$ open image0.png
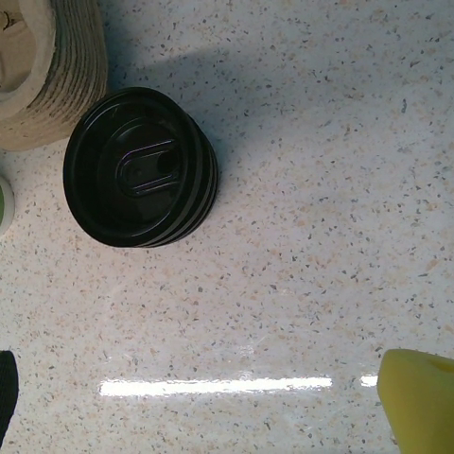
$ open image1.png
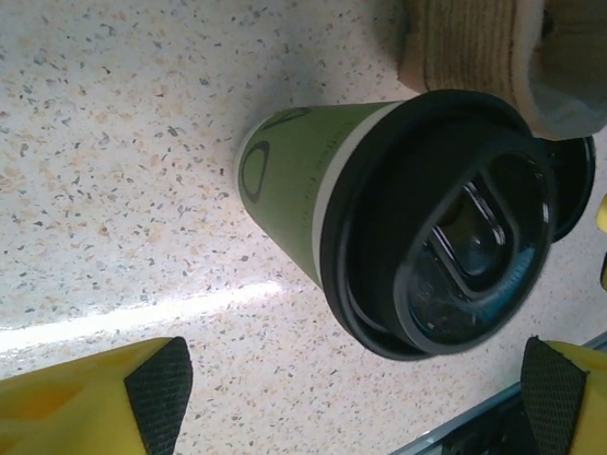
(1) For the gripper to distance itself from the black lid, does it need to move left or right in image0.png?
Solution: right
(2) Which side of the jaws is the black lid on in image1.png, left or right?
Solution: right
